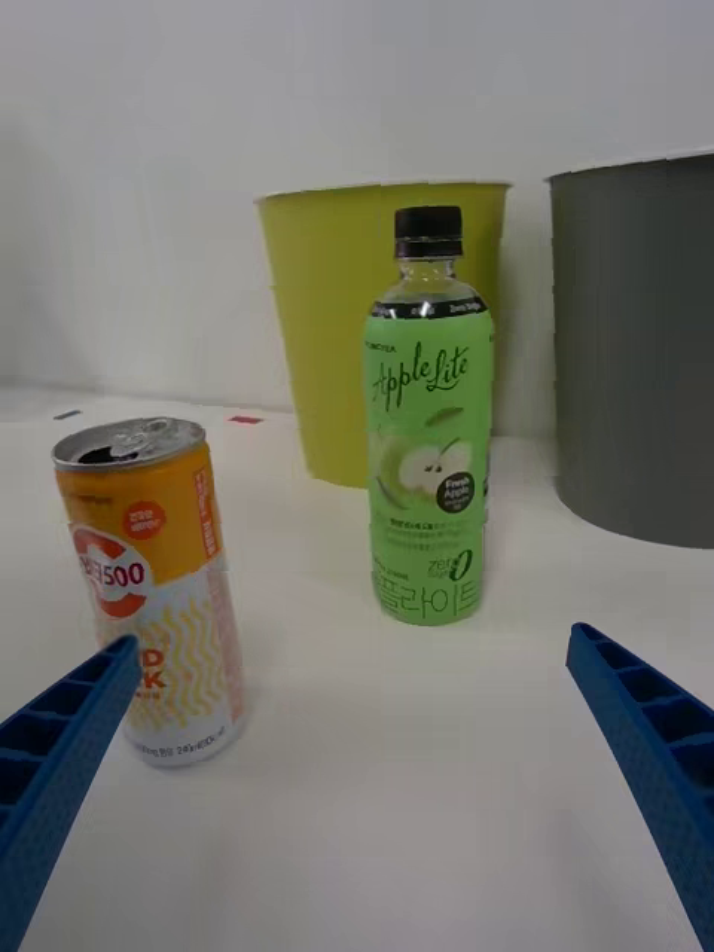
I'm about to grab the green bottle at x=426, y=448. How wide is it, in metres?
0.060
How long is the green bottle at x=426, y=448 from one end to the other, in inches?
8.1
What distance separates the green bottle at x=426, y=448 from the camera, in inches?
10.8
